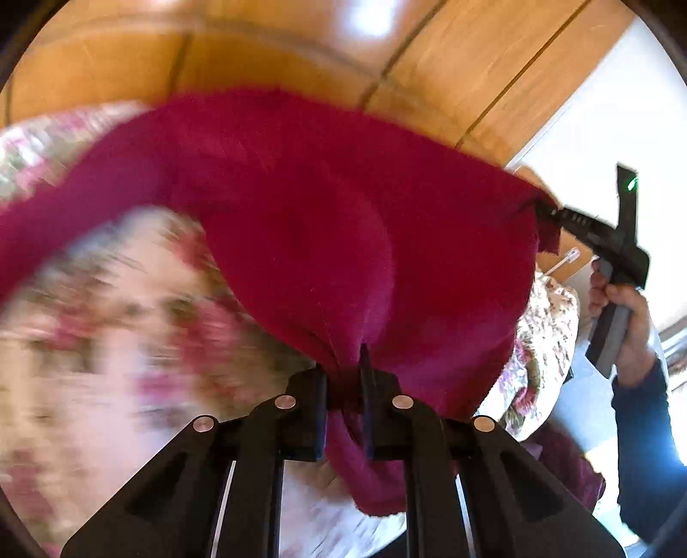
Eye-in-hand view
distance from camera to point (311, 498)? No need to be exact. Tell me briefly.
The distance between the lens and point (311, 498) is 127 mm.
As seen in the photo, which lies farther from the camera: point (117, 322) or point (533, 361)? Use a full sentence.
Of point (117, 322) and point (533, 361), the camera is farther from point (533, 361).
Is it point (416, 419) or point (478, 109) that's closer to the camera? Use a full sentence.
Of the two, point (416, 419) and point (478, 109), the one nearest the camera is point (416, 419).
What's the camera depth reading for point (186, 272)? No need to be exact. Tell me briefly.
The camera depth at point (186, 272) is 166 mm.
distance from camera to point (518, 350)? No need to be exact. Tell me briefly.
Along the camera's viewing axis, point (518, 350) is 362 mm out.
how far away is point (533, 361) from point (416, 419)
No need to be exact. Tell me briefly.
As the crow flies, point (416, 419) to point (533, 361) is 451 mm.
